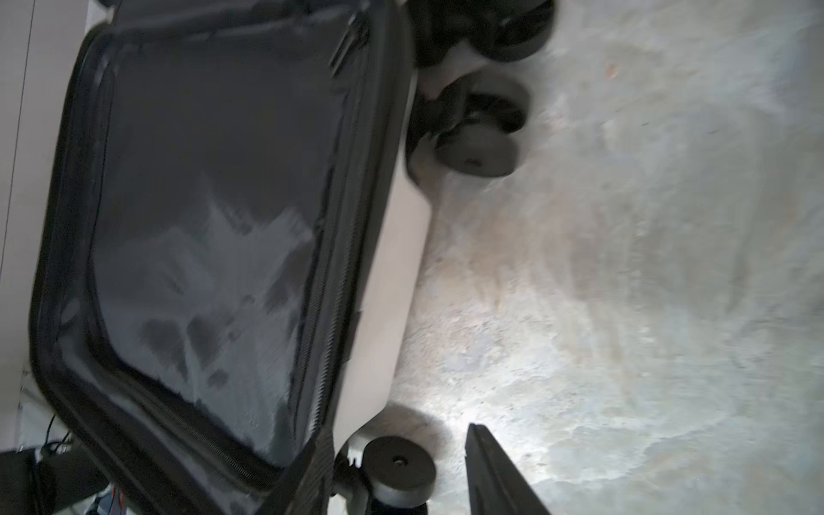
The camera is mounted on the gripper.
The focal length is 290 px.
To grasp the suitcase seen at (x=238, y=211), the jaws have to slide left.
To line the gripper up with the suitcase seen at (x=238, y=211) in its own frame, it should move 0.105 metres left and 0.037 metres up.
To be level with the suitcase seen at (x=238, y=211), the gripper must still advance 0.115 metres.
